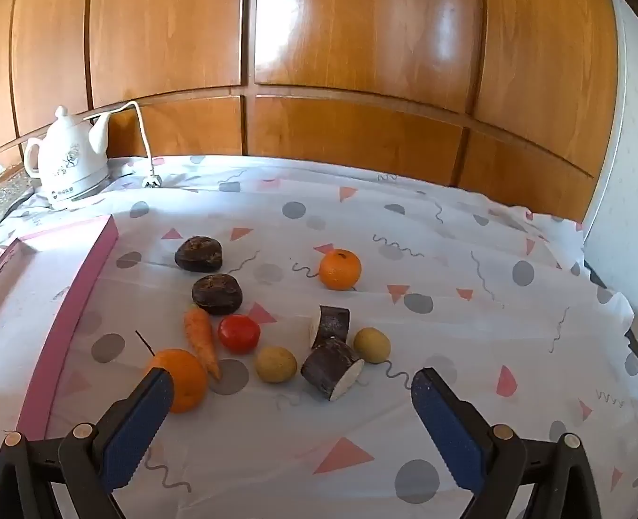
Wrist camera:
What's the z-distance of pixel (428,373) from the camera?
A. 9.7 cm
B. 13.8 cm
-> A. 9.7 cm
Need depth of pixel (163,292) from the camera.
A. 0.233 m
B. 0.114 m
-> A. 0.233 m
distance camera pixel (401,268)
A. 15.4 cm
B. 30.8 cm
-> B. 30.8 cm
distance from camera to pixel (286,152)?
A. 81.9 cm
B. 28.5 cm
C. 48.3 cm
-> C. 48.3 cm
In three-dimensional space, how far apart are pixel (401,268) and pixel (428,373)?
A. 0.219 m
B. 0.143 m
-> A. 0.219 m
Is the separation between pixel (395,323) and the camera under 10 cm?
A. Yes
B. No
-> B. No
